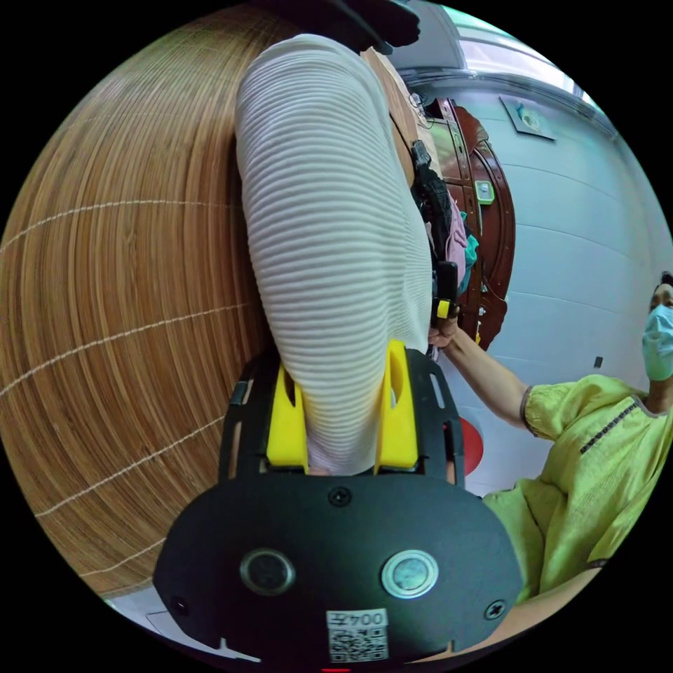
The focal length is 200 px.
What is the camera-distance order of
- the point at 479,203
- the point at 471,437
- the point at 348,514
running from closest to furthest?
1. the point at 348,514
2. the point at 479,203
3. the point at 471,437

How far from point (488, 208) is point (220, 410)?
75.26 inches

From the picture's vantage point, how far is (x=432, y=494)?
0.04 meters

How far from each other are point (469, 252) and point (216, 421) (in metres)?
1.46

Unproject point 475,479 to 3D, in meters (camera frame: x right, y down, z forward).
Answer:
(1.704, 1.696, 1.779)

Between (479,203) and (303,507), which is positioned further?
(479,203)

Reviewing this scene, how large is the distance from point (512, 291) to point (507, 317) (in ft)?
0.72

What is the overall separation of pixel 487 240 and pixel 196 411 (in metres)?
1.83

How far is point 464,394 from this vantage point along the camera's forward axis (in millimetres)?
1697

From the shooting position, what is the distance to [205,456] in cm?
14.6

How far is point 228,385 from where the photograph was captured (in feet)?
0.55

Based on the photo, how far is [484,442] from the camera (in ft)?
5.43

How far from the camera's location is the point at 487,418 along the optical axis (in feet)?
5.26

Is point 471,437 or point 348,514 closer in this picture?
point 348,514

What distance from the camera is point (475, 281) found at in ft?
4.01

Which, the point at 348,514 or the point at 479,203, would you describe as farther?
the point at 479,203

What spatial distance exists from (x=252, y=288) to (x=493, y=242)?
175.4 centimetres

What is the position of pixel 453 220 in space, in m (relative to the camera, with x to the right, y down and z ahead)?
(0.548, -0.592, 0.750)

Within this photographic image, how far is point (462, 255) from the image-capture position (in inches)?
31.76

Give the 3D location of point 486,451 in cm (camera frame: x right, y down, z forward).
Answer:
(165.0, 121.0, 165.7)

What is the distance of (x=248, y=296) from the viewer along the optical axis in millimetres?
174

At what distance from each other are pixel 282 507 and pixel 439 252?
908 mm

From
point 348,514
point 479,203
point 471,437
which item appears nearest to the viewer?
point 348,514
